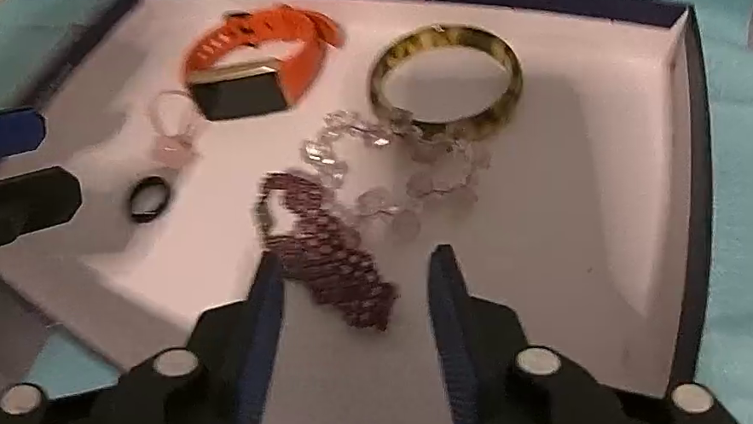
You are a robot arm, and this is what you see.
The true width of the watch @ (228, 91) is 0.06 m.
